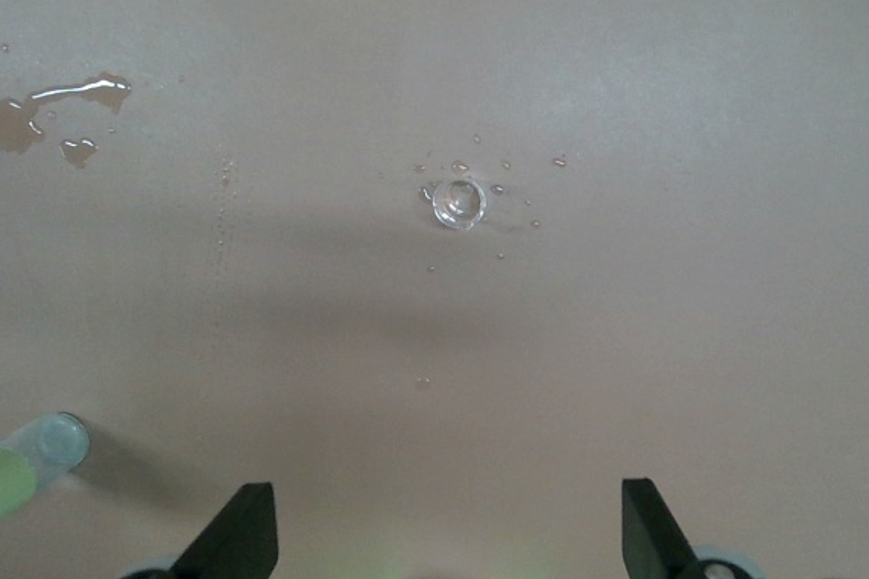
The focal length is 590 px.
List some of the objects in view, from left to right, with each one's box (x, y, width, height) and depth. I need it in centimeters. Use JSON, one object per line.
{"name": "clear tube", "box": [0, 412, 90, 105], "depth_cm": 66.1}
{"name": "small clear glass cup", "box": [431, 176, 57, 55], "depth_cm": 63.1}

